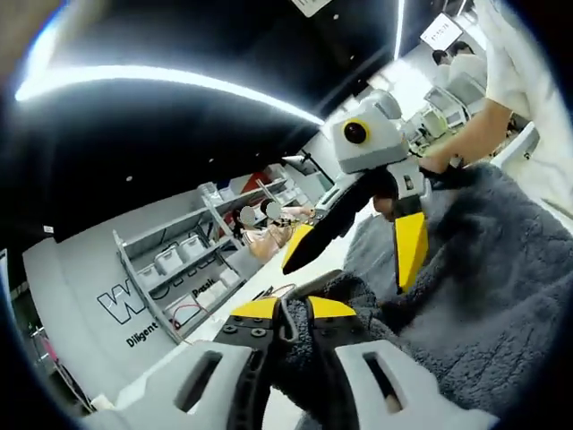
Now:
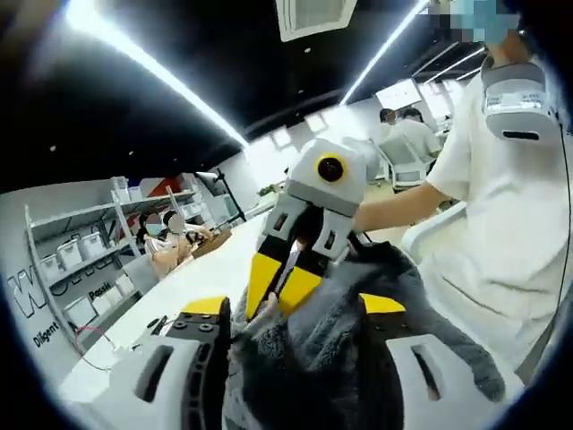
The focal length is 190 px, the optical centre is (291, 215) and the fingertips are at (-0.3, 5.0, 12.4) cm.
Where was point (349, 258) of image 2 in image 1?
[437, 187]
